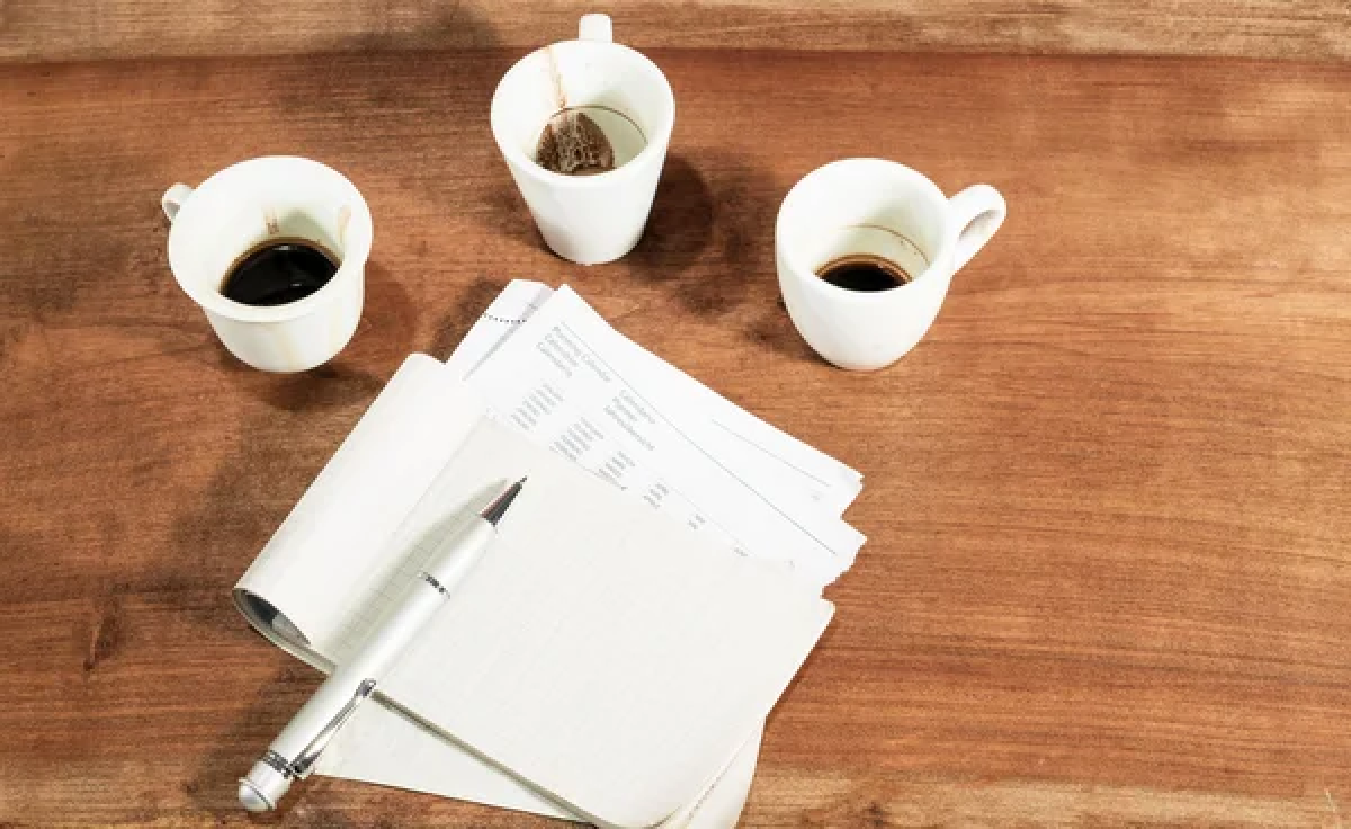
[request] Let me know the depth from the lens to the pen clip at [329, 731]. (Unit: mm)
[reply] Roughly 723 mm from the viewpoint.
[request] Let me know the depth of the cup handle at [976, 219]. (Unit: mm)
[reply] Roughly 804 mm from the viewpoint.
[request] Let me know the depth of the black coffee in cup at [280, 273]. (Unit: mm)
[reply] Roughly 803 mm from the viewpoint.
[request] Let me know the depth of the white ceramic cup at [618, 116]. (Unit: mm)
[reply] Roughly 826 mm from the viewpoint.
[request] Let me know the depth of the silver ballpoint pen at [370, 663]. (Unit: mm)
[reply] Roughly 731 mm from the viewpoint.
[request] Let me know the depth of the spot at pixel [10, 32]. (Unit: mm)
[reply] Roughly 891 mm from the viewpoint.
